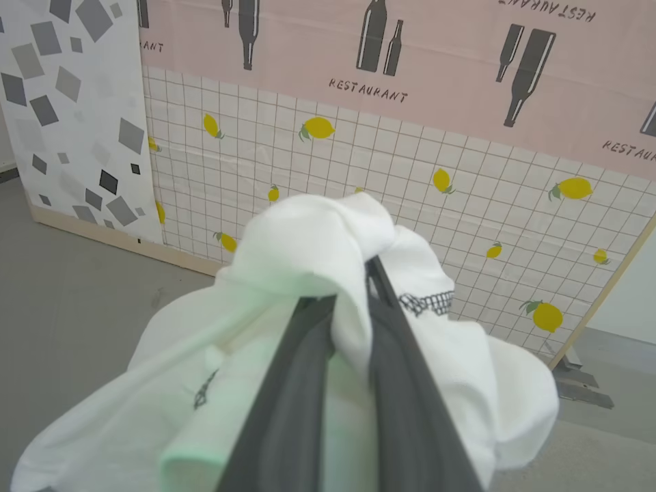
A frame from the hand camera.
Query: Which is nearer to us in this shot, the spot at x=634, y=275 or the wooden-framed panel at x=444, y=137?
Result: the wooden-framed panel at x=444, y=137
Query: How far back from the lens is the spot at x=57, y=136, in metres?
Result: 0.952 metres
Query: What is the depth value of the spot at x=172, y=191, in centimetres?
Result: 95.8 centimetres
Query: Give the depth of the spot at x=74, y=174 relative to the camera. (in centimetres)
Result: 101.1 centimetres
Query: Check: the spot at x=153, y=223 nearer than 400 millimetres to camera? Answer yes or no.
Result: no
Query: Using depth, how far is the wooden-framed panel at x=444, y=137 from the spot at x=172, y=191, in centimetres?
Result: 73.8 centimetres
